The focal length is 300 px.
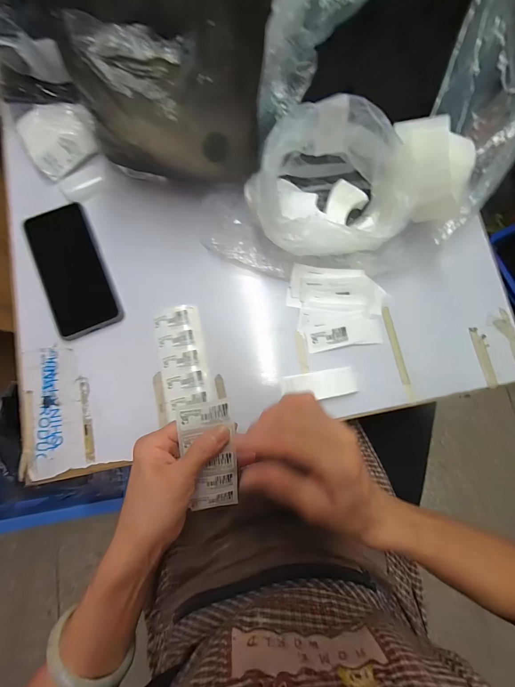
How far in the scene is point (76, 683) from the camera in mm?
220

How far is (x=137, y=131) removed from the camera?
0.297 m

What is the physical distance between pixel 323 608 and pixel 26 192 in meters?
0.575

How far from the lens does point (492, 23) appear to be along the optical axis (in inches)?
12.53

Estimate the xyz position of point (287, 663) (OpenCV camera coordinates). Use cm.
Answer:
(2.2, 22.7, 21.6)

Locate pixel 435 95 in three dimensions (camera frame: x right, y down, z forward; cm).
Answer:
(20.2, -28.1, 34.5)

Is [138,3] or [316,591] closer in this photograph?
[316,591]

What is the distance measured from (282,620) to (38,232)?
490 millimetres

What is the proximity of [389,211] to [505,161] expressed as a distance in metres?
0.142

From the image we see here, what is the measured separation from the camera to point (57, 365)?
1.191ft

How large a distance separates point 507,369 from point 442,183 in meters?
0.243

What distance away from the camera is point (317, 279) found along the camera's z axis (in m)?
0.365

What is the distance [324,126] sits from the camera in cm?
29.3

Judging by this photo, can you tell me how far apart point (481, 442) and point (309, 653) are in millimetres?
1166

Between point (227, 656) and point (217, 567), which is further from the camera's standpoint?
point (217, 567)

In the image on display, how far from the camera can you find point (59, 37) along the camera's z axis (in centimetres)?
23.5

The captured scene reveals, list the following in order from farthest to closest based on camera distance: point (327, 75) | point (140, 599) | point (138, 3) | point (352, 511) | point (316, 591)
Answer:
1. point (327, 75)
2. point (138, 3)
3. point (316, 591)
4. point (140, 599)
5. point (352, 511)

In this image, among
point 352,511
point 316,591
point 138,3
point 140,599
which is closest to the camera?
point 352,511

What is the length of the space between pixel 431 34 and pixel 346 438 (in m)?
0.438

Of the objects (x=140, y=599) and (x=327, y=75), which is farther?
(x=327, y=75)

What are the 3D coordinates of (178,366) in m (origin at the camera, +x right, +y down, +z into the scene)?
(-0.094, 0.027, 0.360)

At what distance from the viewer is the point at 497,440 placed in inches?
42.94

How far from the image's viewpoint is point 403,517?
0.252m
